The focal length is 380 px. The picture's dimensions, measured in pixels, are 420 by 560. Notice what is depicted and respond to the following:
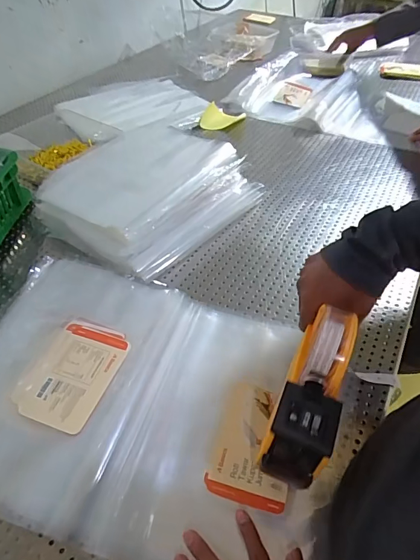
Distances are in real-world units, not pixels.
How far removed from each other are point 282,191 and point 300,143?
24.9 centimetres

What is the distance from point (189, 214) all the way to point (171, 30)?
0.907 metres

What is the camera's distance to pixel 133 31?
114.8 cm

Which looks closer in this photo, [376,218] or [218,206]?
[376,218]

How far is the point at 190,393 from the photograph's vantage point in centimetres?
46.7

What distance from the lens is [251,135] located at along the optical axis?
3.097 feet

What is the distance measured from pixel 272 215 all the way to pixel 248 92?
0.511 metres

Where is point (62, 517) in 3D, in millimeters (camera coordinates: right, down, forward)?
(-147, 237, 378)

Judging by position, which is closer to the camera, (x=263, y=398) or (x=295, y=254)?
(x=263, y=398)

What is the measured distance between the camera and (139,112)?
93.3cm

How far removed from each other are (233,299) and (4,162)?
0.460 m

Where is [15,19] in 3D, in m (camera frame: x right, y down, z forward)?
(-0.449, -0.602, 0.875)

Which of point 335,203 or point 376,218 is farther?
point 335,203

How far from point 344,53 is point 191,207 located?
995 mm

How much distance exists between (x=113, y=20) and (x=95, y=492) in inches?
47.42

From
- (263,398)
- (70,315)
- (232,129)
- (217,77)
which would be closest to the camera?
(263,398)

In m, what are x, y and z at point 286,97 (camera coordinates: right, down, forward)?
(0.219, -0.519, 1.078)

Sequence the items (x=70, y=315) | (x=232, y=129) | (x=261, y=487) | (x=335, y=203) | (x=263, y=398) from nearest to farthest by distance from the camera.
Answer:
1. (x=261, y=487)
2. (x=263, y=398)
3. (x=70, y=315)
4. (x=335, y=203)
5. (x=232, y=129)

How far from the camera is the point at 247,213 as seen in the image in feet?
2.351

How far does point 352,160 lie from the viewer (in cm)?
88.3

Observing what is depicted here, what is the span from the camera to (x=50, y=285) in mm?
562

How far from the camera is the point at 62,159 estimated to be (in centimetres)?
79.8

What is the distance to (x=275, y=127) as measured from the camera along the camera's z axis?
0.990 m
